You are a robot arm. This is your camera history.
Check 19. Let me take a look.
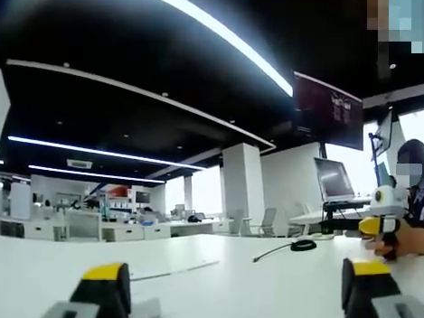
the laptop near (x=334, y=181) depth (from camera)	3 feet
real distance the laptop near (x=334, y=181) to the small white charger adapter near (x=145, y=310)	3 feet
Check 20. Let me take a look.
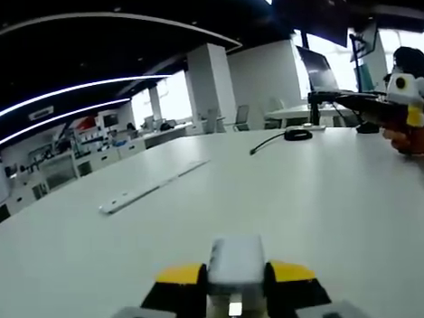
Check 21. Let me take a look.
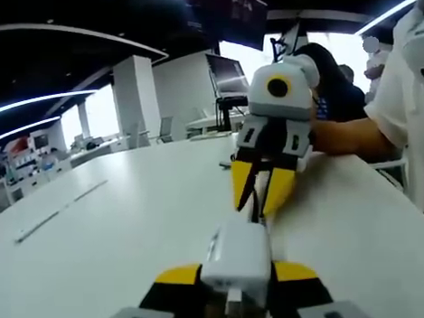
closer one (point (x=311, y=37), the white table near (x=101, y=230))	the white table near (x=101, y=230)
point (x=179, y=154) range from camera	2 feet
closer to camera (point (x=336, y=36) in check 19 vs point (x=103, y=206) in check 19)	point (x=336, y=36) in check 19
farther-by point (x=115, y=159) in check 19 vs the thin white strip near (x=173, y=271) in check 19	17 feet
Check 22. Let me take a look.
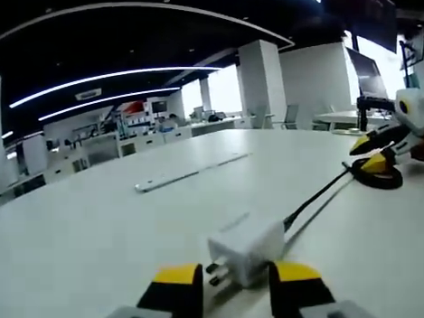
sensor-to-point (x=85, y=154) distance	6 feet
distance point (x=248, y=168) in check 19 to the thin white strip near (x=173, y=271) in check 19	14 feet
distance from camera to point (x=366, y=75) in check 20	4 feet
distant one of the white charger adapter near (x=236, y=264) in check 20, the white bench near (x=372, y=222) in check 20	the white bench
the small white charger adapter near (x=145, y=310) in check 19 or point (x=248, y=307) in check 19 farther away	point (x=248, y=307) in check 19
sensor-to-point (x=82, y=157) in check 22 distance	6 feet
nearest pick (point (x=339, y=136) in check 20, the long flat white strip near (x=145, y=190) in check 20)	the long flat white strip near (x=145, y=190) in check 20
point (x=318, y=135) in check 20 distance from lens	2 feet
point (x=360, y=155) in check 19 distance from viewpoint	12 feet
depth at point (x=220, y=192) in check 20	1 foot
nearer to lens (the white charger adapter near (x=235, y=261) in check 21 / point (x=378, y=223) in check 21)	the white charger adapter near (x=235, y=261) in check 21
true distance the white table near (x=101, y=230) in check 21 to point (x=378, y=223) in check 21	1 foot
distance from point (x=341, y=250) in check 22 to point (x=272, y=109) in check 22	14 feet
